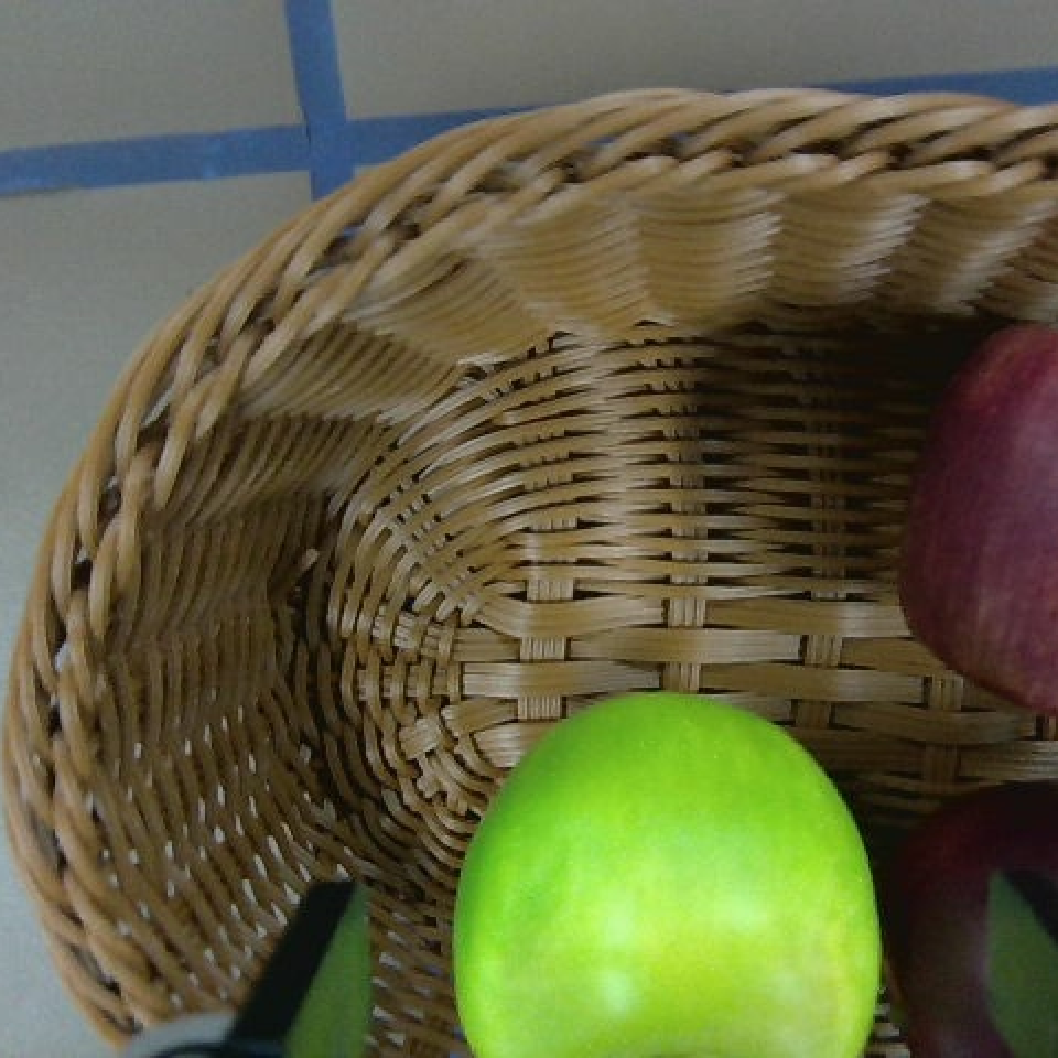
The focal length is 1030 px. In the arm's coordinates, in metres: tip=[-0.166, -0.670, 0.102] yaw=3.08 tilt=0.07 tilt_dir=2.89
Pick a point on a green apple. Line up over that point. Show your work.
Green apple: pixel (666, 891)
Where the gripper would land: (660, 862)
Error right in the picture ≈ 0.000 m
Error up in the picture ≈ -0.004 m
Picture right, in the arm's axes = (cos(yaw), sin(yaw)) = (cos(3.08), sin(3.08)) = (-0.998, 0.062)
Picture up, in the arm's axes = (-sin(yaw), cos(yaw)) = (-0.062, -0.998)
Move = error right × picture right + error up × picture up = 0.000 × (-0.998, 0.062) + (-0.004) × (-0.062, -0.998) = (0.000, 0.004) m
Target = tip + move = (-0.166, -0.670) + (0.000, 0.004) = (-0.166, -0.666) m
Length of the move = √(0.000² + 0.004²) = 0.004 m
Already lined up (within 0.02 m)? 0.004 < 0.02, so yes
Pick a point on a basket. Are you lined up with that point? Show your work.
Basket: pixel (543, 430)
Where the gripper would land: (660, 862)
Error right in the picture ≈ -0.016 m
Error up in the picture ≈ 0.071 m
Picture right, in the arm's axes = (cos(yaw), sin(yaw)) = (cos(3.08), sin(3.08)) = (-0.998, 0.062)
Picture up, in the arm's axes = (-sin(yaw), cos(yaw)) = (-0.062, -0.998)
Move = error right × picture right + error up × picture up = -0.016 × (-0.998, 0.062) + 0.071 × (-0.062, -0.998) = (0.012, -0.072) m
Target = tip + move = (-0.166, -0.670) + (0.012, -0.072) = (-0.154, -0.742) m
Length of the move = √(0.012² + (-0.072)²) = 0.073 m
Lined up (within 0.02 m)? 0.073 ≥ 0.02, so no
